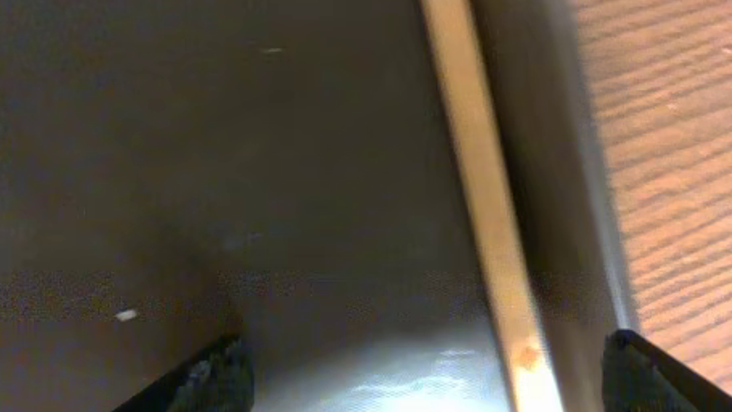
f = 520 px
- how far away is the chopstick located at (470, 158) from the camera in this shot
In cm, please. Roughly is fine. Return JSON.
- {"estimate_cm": 11}
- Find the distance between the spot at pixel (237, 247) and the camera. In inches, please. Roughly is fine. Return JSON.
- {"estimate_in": 4}
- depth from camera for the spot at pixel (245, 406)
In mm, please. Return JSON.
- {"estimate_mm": 99}
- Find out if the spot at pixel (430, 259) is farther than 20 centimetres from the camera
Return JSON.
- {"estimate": false}
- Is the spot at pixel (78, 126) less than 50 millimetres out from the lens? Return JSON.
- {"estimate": false}
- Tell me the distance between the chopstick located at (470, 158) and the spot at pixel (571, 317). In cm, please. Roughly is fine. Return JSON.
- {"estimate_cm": 4}
